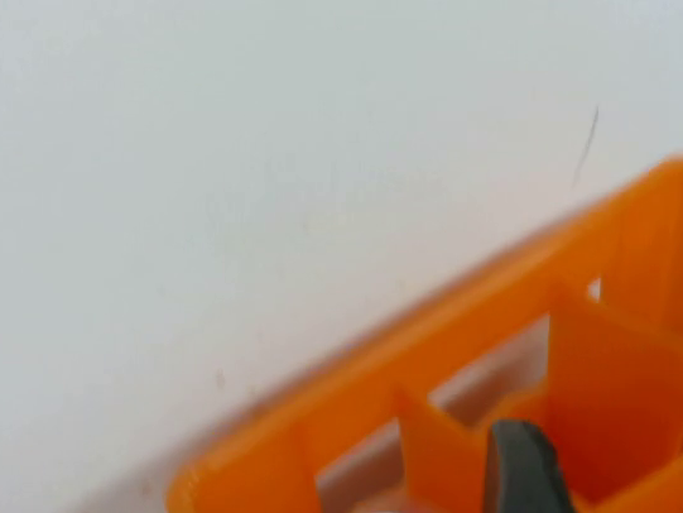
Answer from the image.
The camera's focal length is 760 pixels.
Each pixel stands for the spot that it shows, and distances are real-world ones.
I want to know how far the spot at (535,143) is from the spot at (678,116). 7.7 centimetres
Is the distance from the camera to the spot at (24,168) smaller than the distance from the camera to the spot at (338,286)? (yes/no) yes
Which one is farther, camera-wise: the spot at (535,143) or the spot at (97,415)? the spot at (535,143)
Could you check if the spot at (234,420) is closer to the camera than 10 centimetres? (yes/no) no
